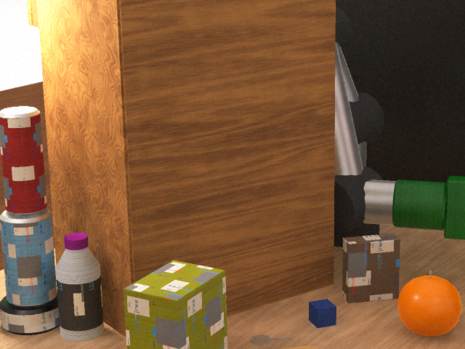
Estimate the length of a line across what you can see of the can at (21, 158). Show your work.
Physical span ≈ 13.8 cm
Edge pixels: (18, 107), (26, 215)
Span in the image = sqrt((26 - 18)^2 + (215 - 107)^2) = 108 px
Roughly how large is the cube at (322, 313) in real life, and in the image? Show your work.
Physical span ≈ 3.6 cm
Edge pixels: (322, 299), (322, 326)
Span in the image = 326 - 299 = 27 px
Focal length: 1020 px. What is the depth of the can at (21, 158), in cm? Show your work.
Depth = focal length * physical span / span in the image = 1020 * 13.8 / 108 = 130.3 cm
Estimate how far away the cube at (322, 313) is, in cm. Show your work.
Depth = focal length * physical span / span in the image = 1020 * 3.6 / 27 = 136.0 cm
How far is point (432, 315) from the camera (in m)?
1.264
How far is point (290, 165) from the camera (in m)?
1.381
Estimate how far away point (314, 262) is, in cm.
144.6
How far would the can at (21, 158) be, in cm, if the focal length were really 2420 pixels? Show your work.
Depth = focal length * physical span / span in the image = 2420 * 13.8 / 108 = 309.2 cm
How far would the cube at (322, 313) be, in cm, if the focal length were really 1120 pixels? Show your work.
Depth = focal length * physical span / span in the image = 1120 * 3.6 / 27 = 149.3 cm
